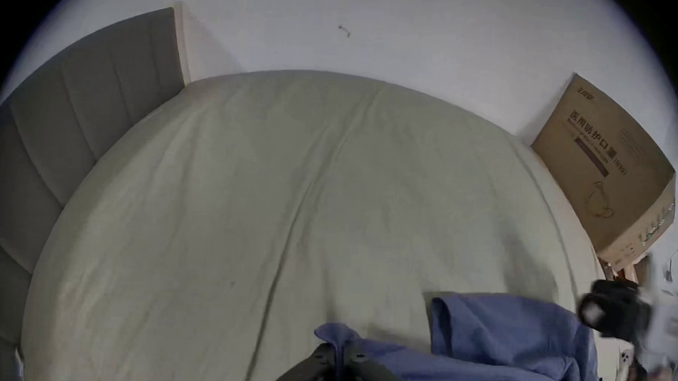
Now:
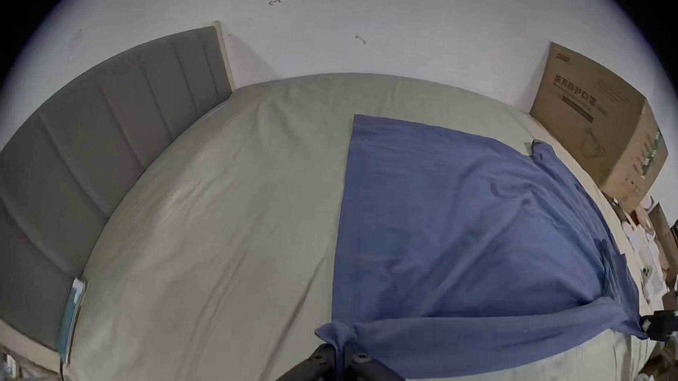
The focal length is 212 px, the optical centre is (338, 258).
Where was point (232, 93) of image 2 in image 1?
[184, 87]
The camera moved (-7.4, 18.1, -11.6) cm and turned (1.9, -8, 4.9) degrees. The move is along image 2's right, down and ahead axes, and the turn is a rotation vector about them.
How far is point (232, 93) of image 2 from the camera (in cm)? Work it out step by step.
Same point in image 1: (184, 87)
Lens distortion: too large to triangulate
Estimated depth ≈ 65.7 cm
